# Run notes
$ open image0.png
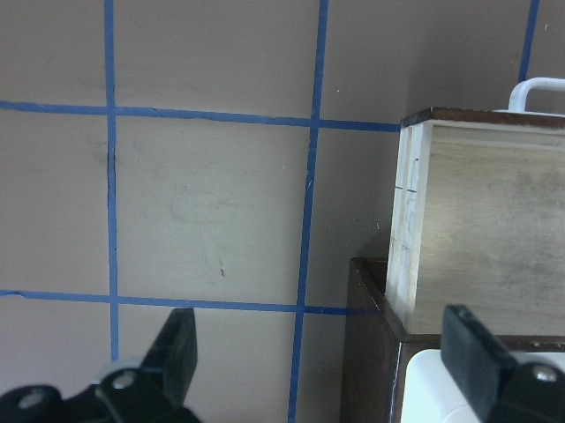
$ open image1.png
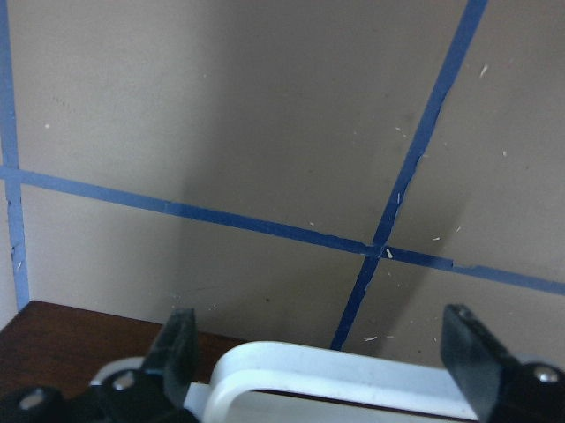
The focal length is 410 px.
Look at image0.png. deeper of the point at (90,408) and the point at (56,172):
the point at (56,172)
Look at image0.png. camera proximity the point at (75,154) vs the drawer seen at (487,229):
the drawer seen at (487,229)
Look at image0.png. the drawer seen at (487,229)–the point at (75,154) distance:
46.0 centimeters
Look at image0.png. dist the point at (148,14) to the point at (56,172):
21.5 centimeters
